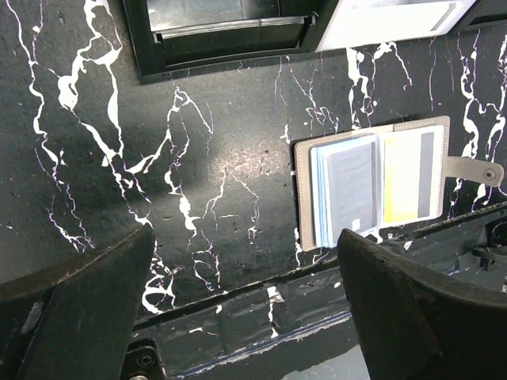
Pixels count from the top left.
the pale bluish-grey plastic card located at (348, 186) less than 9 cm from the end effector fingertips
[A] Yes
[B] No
B
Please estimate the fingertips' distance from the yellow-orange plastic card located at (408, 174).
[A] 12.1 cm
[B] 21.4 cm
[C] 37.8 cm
B
